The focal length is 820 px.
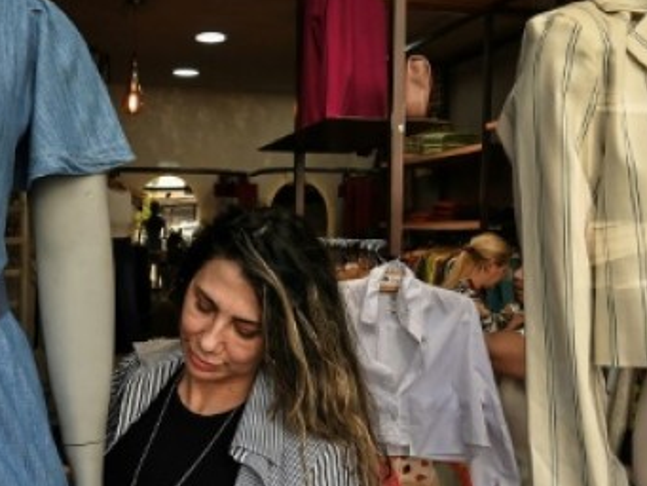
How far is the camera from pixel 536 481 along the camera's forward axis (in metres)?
1.20

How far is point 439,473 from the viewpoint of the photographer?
2.16 metres

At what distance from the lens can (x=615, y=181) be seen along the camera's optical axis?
1.20 meters

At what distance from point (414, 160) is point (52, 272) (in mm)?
3536

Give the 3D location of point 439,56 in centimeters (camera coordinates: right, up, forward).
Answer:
(59, 99, 443)

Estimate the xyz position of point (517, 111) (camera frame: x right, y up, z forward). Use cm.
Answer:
(29, 20, 130)

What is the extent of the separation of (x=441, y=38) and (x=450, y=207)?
0.86 meters

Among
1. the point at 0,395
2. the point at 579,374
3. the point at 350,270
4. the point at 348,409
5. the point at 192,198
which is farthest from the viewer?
the point at 192,198

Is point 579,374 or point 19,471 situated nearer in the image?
point 19,471

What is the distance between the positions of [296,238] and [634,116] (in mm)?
692

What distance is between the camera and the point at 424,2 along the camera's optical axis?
4.61 meters

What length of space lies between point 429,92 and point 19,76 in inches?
116

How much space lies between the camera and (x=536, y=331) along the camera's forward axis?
126 cm

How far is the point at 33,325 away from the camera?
3.57ft

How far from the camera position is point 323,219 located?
4.60 metres

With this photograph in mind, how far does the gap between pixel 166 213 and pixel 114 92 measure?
0.95 metres

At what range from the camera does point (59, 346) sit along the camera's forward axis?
994mm

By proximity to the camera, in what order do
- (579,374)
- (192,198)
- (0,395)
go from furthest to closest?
(192,198)
(579,374)
(0,395)

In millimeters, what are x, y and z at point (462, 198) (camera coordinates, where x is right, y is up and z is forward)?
(672, 231, 4257)

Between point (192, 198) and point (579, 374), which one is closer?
point (579, 374)

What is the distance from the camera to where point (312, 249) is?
1.68 metres

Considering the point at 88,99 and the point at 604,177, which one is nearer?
the point at 88,99

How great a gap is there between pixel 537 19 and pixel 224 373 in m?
0.83
